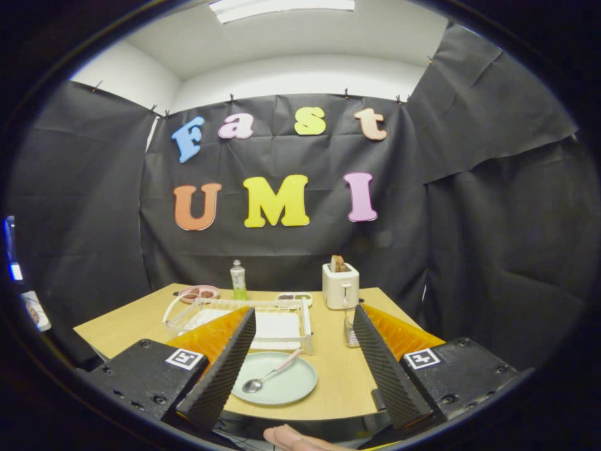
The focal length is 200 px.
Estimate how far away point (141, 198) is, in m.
0.988
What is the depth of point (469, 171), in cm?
61.8
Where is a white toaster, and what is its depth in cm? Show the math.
Position in the image: (340, 285)
Edge pixels: (322, 286), (359, 286)
Span in the image = 359 - 322 = 37 px
Real span ≈ 14.0 cm
Distance = focal length * real span / span in the image = 200 * 14.0 / 37 = 75.7 cm
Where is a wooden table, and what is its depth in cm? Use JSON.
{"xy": [339, 376], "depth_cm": 32.8}
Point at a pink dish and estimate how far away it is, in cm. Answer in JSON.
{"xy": [199, 292], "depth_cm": 82.4}
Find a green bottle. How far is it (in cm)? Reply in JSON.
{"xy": [238, 280], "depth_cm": 80.3}
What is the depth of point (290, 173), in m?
1.049
